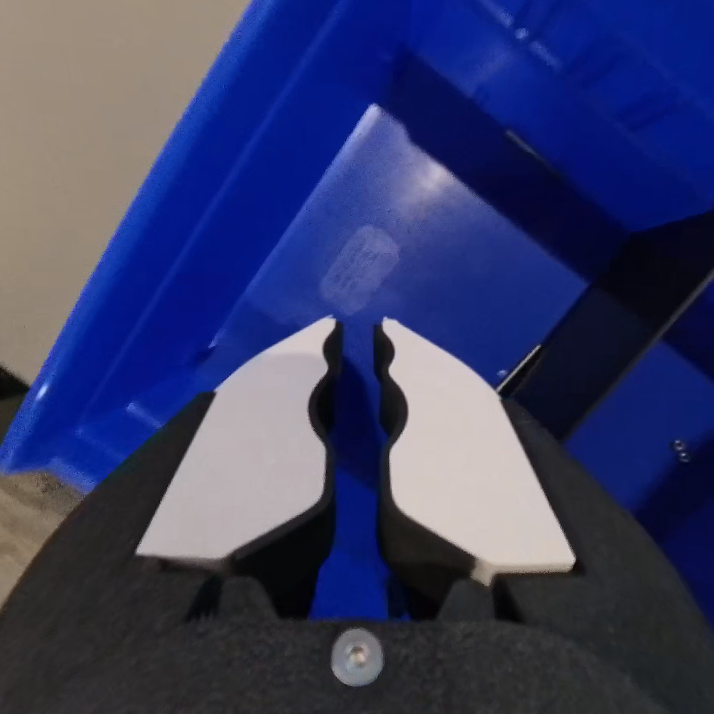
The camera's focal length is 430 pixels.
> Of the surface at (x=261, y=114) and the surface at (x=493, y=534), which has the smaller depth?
The surface at (x=493, y=534).
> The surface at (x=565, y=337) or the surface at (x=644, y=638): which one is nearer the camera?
The surface at (x=644, y=638).
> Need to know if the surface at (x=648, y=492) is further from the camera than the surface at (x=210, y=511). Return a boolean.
True
